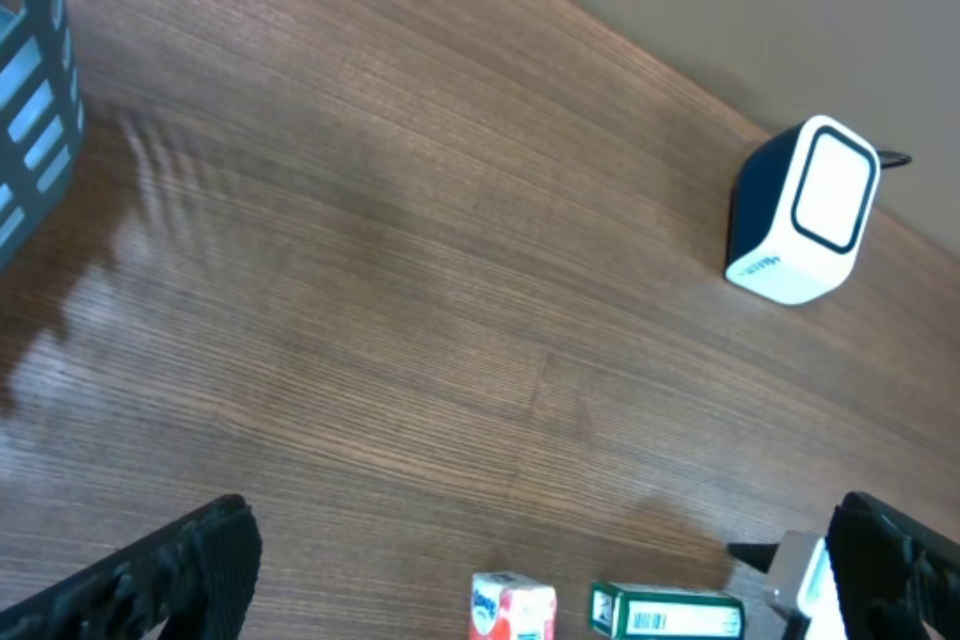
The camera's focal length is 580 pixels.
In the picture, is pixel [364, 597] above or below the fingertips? below
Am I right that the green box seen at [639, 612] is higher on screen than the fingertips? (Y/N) N
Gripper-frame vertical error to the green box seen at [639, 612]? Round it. down by 0.22m
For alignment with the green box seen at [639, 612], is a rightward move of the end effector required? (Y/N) Y
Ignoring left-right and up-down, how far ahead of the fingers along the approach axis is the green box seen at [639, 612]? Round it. 0.15m
